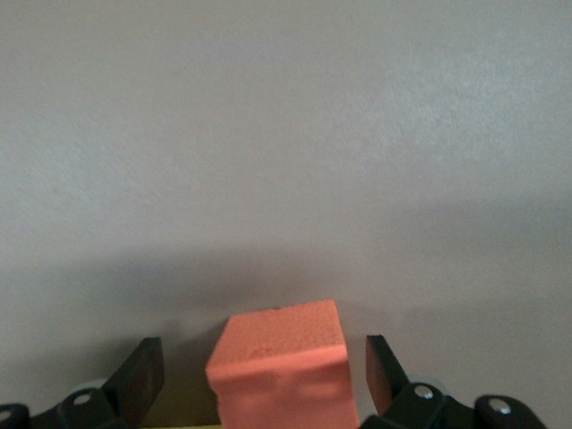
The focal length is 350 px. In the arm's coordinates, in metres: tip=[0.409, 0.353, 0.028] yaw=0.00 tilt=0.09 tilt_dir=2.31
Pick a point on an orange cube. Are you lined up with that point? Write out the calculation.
Orange cube: pixel (278, 365)
Going straight down, the gripper lands at: (265, 341)
Offset right in the picture ~ 0.008 m
Offset up in the picture ~ 0.002 m
Picture right, in the arm's axes = (cos(yaw), sin(yaw)) = (cos(0.00), sin(0.00)) = (1.000, 0.000)
Picture up, in the arm's axes = (-sin(yaw), cos(yaw)) = (0.000, 1.000)
Move = offset right * picture right + offset up * picture up = 0.008 * (1.000, 0.000) + 0.002 * (0.000, 1.000) = (0.008, 0.002) m
Target = tip + move = (0.409, 0.353) + (0.008, 0.002) = (0.417, 0.355) m
Distance to move = sqrt(0.008**2 + 0.002**2) = 0.008 m
Lined up (within 0.02 m)? 0.008 < 0.02, so yes
